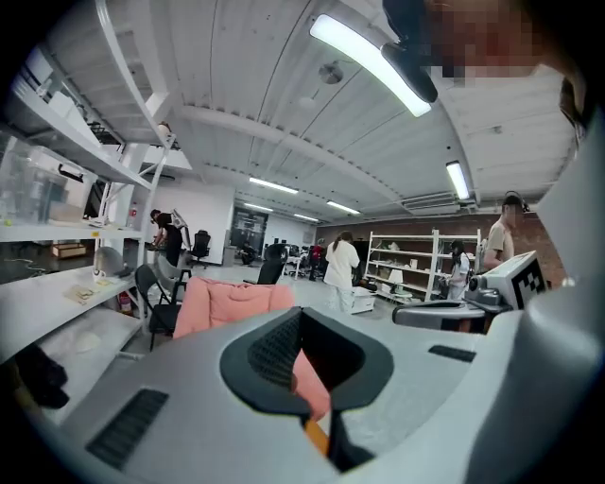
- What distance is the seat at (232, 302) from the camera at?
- approx. 0.74 m
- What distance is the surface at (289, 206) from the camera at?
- approx. 5.35 m
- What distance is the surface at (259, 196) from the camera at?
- approx. 5.20 m
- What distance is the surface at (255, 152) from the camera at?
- approx. 2.63 m
